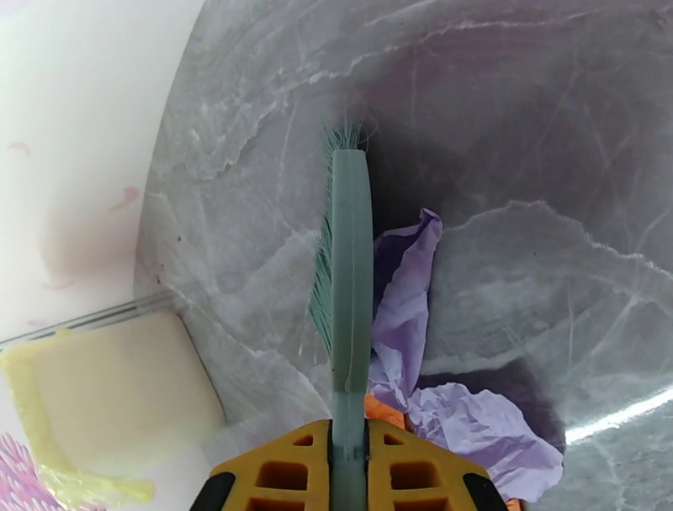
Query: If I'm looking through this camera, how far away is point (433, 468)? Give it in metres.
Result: around 0.067 metres
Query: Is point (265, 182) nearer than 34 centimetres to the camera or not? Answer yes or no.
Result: yes
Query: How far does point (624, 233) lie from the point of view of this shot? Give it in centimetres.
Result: around 9.1 centimetres
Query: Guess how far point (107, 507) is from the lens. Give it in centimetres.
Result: around 26.7 centimetres
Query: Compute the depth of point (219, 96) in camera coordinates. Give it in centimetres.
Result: around 24.7 centimetres
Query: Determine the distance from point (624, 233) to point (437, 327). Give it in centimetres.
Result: around 9.3 centimetres
